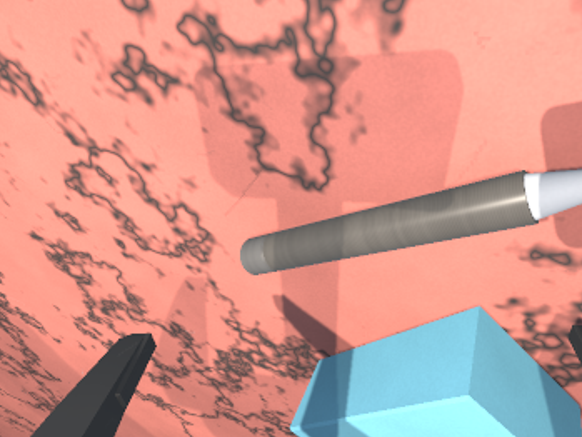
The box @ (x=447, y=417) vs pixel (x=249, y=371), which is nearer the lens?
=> It's the box @ (x=447, y=417).
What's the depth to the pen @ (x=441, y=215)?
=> Close to 7.7 cm.
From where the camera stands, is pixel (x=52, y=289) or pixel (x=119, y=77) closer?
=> The closer one is pixel (x=119, y=77).
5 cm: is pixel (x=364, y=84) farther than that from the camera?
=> yes
